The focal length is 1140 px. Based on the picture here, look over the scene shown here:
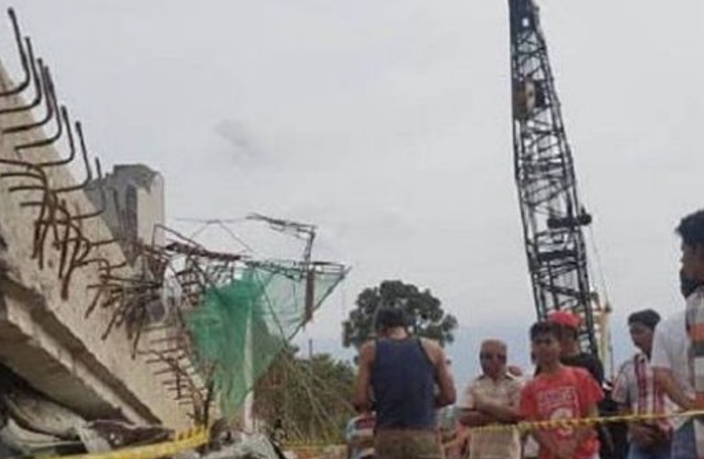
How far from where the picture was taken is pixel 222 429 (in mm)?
5341

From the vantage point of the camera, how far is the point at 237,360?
893cm

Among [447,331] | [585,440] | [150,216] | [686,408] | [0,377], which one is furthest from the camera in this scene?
[447,331]

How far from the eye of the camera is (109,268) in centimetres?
455

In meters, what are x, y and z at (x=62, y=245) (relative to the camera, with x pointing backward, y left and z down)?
(-3.76, 0.95, 0.05)

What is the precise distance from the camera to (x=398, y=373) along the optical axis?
6.06 metres

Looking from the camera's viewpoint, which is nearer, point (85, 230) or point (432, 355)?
point (85, 230)

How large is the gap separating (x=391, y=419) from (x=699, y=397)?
2244 millimetres

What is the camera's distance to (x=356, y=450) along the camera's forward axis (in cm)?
1080

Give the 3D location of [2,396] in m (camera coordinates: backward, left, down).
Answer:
(-3.78, 1.16, 0.55)

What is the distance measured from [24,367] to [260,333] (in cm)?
584

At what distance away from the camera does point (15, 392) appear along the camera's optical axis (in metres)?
3.94

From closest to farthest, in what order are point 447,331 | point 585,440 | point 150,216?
point 585,440 < point 150,216 < point 447,331

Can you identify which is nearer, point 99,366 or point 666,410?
point 99,366

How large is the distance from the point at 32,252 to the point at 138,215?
3.27m

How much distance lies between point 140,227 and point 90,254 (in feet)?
7.98

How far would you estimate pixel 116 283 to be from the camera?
15.1 feet

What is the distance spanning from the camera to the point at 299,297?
1052 centimetres

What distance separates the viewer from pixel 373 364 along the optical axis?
613cm

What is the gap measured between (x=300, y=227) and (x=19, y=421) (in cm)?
811

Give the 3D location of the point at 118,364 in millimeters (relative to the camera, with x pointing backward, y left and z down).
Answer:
(-4786, 976, 568)

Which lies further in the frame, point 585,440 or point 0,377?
point 585,440

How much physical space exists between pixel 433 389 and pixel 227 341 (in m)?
2.88
